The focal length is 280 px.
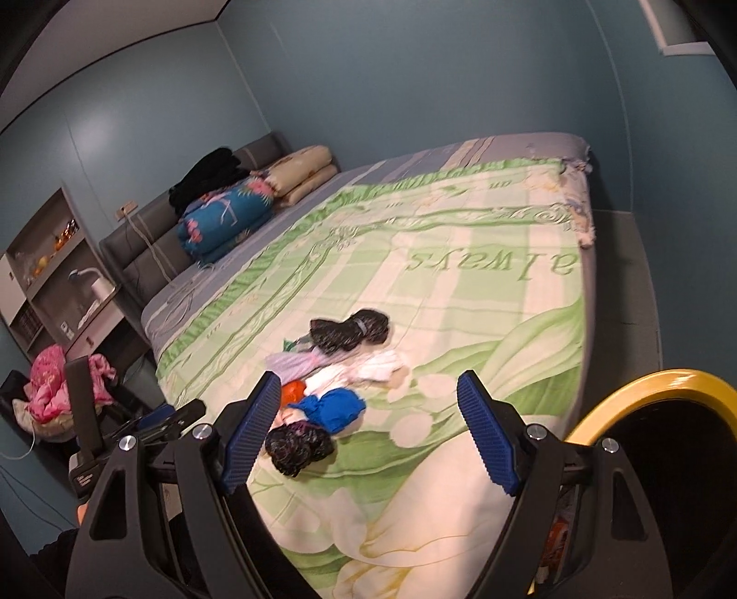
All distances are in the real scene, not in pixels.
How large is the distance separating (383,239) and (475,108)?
1223 millimetres

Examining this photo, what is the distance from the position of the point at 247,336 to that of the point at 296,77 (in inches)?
85.71

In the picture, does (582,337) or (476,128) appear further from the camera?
(476,128)

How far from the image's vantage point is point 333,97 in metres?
1.716

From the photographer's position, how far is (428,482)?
0.245 meters

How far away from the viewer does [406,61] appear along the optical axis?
1.257 meters

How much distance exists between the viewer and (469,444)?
0.261 metres

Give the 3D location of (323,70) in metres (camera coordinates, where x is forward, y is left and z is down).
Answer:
(1.561, 0.343, -1.683)

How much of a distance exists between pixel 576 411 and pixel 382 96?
196.0cm

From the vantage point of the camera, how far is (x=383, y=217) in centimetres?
86.0

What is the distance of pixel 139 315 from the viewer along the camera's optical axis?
1.524 m

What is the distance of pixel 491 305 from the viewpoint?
0.404 meters

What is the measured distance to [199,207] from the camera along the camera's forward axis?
142.4 cm

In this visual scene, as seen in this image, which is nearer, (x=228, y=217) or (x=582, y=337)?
(x=582, y=337)

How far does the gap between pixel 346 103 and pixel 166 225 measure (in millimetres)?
1600

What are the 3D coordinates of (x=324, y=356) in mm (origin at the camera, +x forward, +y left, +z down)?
(429, 70, 89)

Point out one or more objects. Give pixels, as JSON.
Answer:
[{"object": "yellow-rimmed bin", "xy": [663, 382]}]
